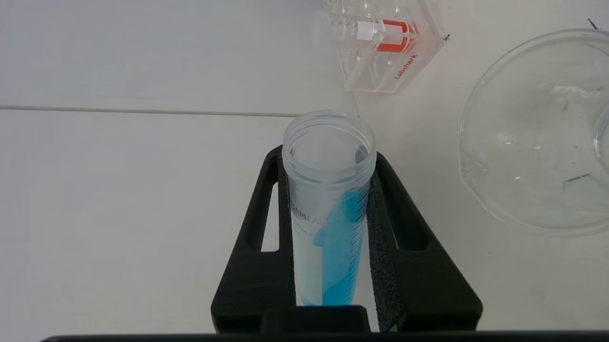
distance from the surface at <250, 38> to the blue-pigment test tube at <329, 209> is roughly 0.43 meters
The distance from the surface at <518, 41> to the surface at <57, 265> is 0.46 meters.
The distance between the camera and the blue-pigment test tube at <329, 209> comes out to 0.11 meters.
